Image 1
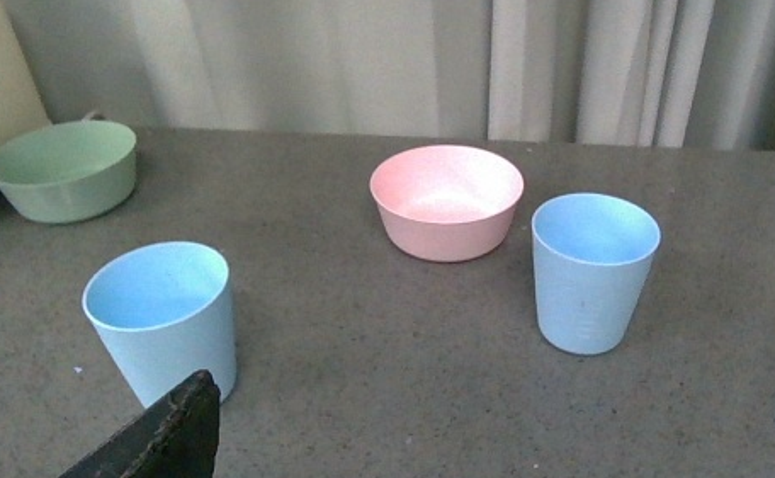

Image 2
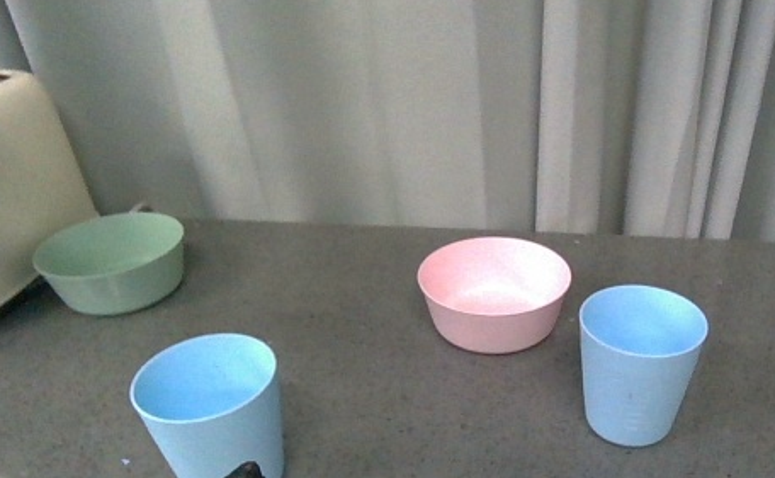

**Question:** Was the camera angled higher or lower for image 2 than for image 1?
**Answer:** Higher.

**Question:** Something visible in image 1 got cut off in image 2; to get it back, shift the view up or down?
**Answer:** Down.

